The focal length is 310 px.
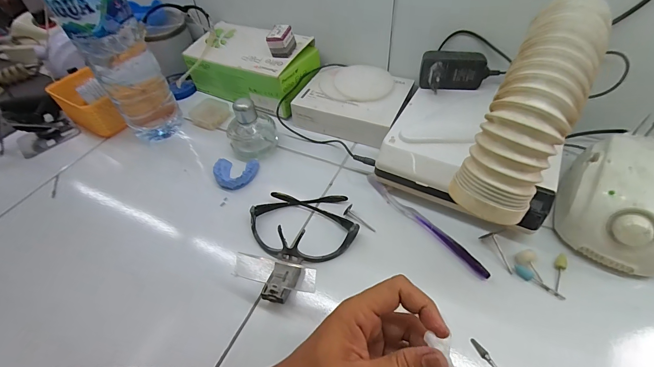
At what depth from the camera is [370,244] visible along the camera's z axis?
0.37m

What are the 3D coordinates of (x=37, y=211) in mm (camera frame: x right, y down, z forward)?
(-431, 41, 467)

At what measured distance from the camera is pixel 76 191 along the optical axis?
498 millimetres

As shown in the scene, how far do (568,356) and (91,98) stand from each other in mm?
707

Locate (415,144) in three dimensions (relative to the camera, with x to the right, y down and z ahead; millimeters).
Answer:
(109, -48, 384)

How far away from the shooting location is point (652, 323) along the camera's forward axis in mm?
300

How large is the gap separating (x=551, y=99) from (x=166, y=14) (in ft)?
2.29

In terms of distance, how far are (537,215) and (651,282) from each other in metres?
0.14

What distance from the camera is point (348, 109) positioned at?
478mm

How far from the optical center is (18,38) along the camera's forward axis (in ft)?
2.41

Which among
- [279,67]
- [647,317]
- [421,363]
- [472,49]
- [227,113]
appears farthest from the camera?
[227,113]

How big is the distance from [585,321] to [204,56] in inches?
25.25

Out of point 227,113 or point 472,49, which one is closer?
point 472,49

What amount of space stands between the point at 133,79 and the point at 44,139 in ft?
0.75

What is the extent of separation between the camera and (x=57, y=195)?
472mm

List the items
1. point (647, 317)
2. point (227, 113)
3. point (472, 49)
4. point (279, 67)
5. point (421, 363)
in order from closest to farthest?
point (421, 363) < point (647, 317) < point (472, 49) < point (279, 67) < point (227, 113)

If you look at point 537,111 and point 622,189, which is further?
point 622,189

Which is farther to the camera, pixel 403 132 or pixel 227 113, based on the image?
pixel 227 113

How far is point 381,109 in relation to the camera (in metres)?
0.48

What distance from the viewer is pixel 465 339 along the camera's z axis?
12.42 inches

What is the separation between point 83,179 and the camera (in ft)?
1.70

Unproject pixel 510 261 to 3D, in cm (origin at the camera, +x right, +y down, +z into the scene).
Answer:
(20.2, 8.6, 34.5)

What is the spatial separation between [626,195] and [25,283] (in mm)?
830
